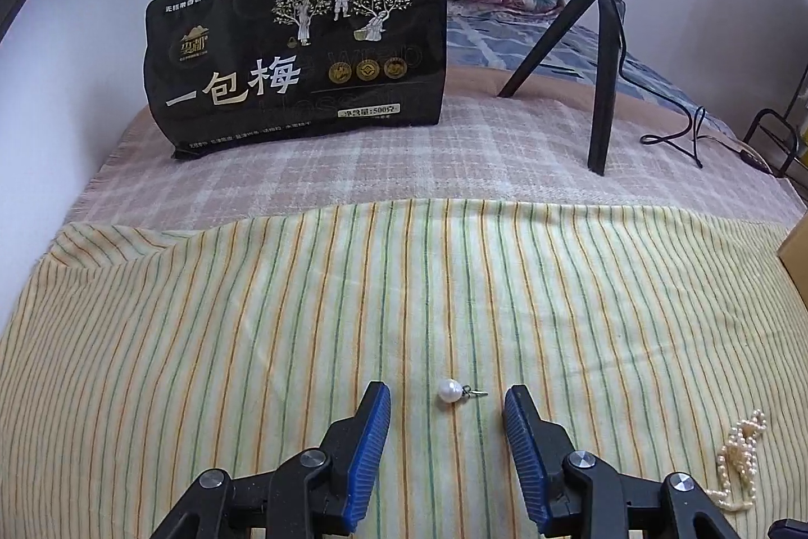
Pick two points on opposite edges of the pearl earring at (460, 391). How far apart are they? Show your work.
Actual size ≈ 1.7 cm
Edges: (437, 391), (481, 391)
Size in pixels = 481 - 437 = 44 px
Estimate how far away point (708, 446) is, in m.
0.116
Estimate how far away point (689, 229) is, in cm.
19.7
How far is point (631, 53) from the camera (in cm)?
110.9
